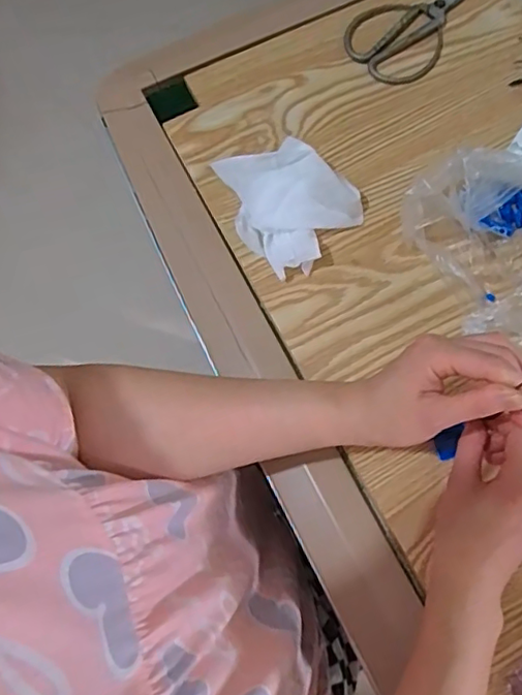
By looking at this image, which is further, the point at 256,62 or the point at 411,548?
the point at 256,62

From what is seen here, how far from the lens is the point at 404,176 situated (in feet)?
1.779

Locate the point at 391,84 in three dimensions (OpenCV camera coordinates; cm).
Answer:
(13.3, -26.8, 57.5)

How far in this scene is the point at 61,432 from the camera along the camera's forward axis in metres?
0.386

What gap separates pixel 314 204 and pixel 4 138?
1352mm

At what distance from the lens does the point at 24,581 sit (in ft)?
0.903

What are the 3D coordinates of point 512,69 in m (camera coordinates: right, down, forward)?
(0.256, -0.285, 0.560)

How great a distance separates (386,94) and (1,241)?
4.369 feet

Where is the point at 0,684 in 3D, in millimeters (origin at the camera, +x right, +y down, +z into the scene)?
(-98, 129, 252)

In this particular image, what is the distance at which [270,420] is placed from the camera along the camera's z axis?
0.394 m

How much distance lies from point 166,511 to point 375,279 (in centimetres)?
26.4

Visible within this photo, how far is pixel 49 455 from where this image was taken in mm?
359

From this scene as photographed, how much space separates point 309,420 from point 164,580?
0.408 ft

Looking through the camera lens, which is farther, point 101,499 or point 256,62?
point 256,62

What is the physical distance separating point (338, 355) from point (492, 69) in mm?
344

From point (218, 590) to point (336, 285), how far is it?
0.260 metres

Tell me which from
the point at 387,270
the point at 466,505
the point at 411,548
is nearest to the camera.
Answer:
the point at 466,505

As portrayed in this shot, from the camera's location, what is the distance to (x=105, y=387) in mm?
413

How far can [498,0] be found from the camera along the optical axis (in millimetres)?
592

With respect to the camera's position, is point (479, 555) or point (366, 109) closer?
point (479, 555)

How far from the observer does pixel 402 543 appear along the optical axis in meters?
0.449

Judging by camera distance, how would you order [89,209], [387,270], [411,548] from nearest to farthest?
1. [411,548]
2. [387,270]
3. [89,209]

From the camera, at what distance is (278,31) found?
0.613 meters
